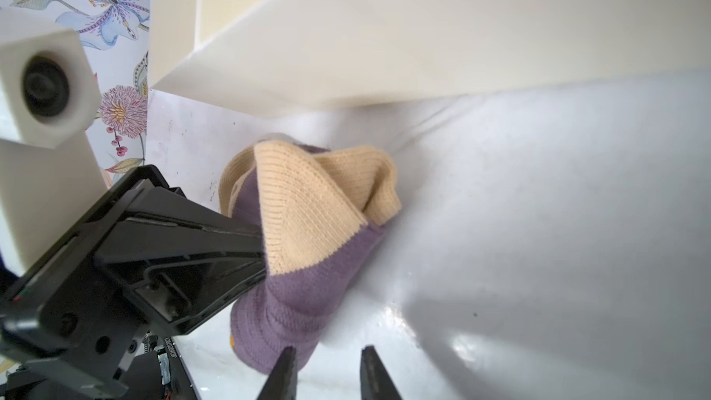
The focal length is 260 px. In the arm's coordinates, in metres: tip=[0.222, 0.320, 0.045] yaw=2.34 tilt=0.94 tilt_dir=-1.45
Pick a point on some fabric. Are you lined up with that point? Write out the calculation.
Fabric: pixel (321, 199)
Where the gripper would land if lowered straight down: (379, 335)
Error right in the image ~ 0.005 m, ignoring height (the point only appears left of the landing spot because of the viewpoint)
Error up in the image ~ 0.055 m
Image right, in the arm's axes = (cos(yaw), sin(yaw)) = (cos(2.34), sin(2.34)) = (-0.696, 0.718)
Image up, in the arm's axes = (-sin(yaw), cos(yaw)) = (-0.718, -0.696)
Move = error right * image right + error up * image up = 0.005 * (-0.696, 0.718) + 0.055 * (-0.718, -0.696) = (-0.043, -0.035) m
New position = tip + move = (0.222, 0.320) + (-0.043, -0.035) = (0.179, 0.285) m
Length of the move = sqrt((-0.043)**2 + (-0.035)**2) = 0.055 m
Lined up (within 0.02 m)? 0.055 >= 0.02, so no
